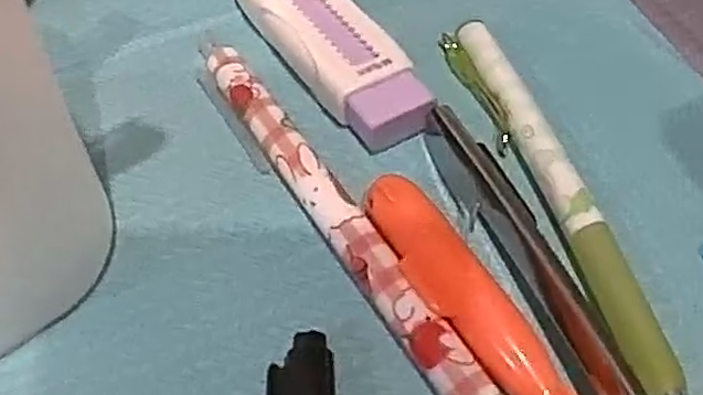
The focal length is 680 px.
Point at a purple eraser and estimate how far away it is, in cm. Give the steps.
Pixel: (389, 110)
Opposite edges: (352, 128), (428, 92)
Span in pixels = √((428 - 352)² + (128 - 92)²) = 84 px
Real span ≈ 2.2 cm
Depth = focal length · real span / span in pixels = 680 · 2.2 / 84 = 17.8 cm
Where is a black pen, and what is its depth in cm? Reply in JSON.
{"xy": [302, 390], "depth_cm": 13.1}
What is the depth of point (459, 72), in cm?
18.4
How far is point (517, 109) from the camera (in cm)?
16.9
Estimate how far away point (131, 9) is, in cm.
20.1
